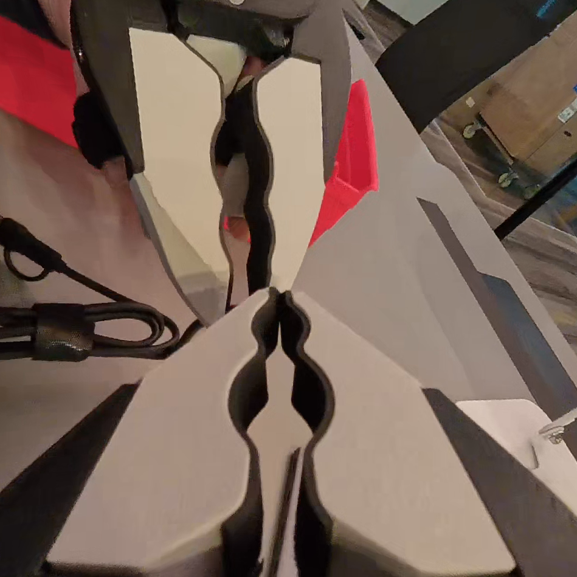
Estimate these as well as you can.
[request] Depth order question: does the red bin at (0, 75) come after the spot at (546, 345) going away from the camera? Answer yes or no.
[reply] no
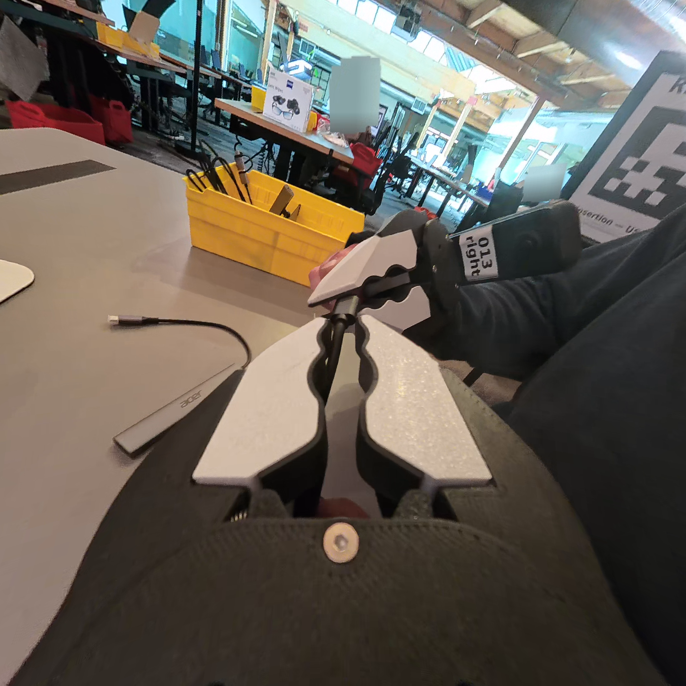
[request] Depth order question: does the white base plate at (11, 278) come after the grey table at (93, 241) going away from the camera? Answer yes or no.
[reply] no
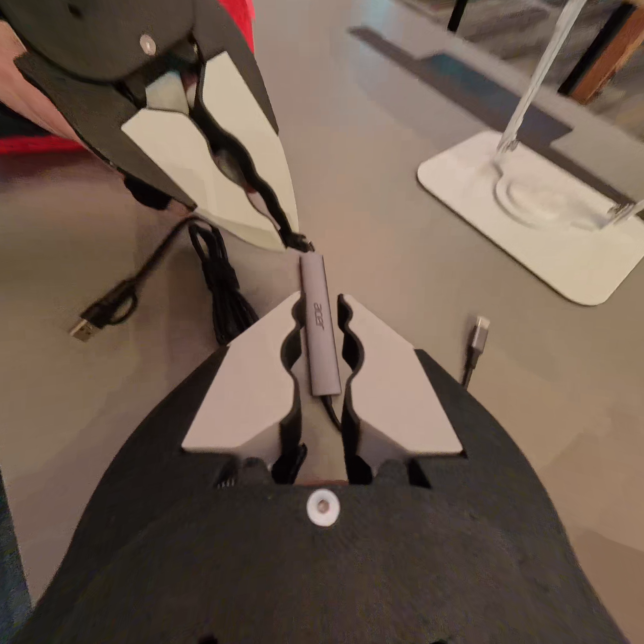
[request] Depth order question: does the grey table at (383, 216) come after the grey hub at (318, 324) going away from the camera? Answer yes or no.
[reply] yes
